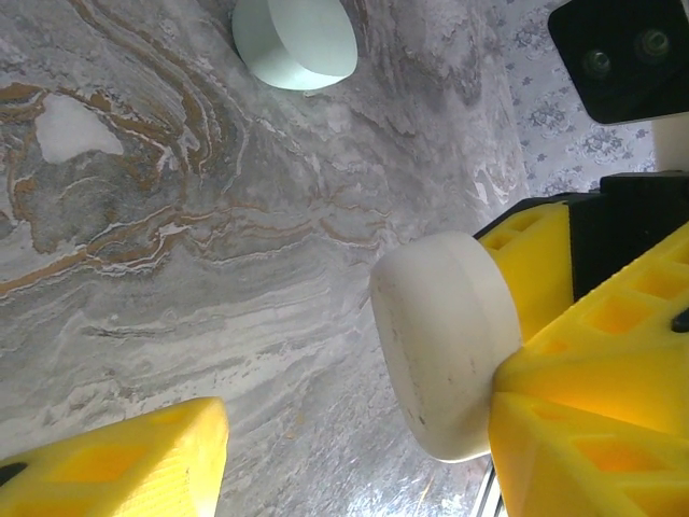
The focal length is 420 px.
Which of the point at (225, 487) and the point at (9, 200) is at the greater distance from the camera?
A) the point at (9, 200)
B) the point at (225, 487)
B
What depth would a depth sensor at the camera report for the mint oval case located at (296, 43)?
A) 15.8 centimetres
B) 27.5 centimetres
A
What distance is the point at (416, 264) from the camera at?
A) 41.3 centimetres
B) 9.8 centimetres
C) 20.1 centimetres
B
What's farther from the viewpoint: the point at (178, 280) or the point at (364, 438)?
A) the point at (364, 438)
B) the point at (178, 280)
A
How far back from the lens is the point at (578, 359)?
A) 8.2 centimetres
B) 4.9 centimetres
A
